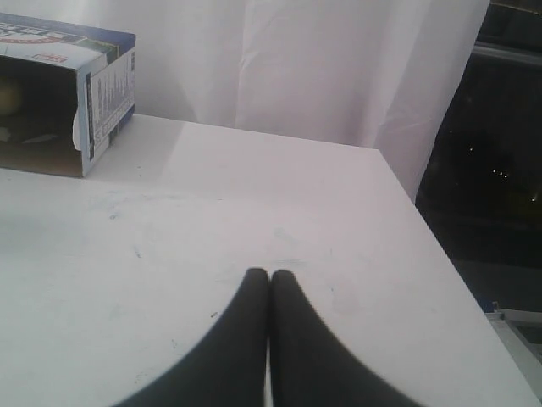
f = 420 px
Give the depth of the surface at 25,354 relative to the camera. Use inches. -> 12
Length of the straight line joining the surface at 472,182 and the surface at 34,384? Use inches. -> 57
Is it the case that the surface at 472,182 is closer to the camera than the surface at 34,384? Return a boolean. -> false
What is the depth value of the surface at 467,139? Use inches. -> 53
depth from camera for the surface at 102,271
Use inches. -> 15
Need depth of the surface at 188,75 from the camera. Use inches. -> 30
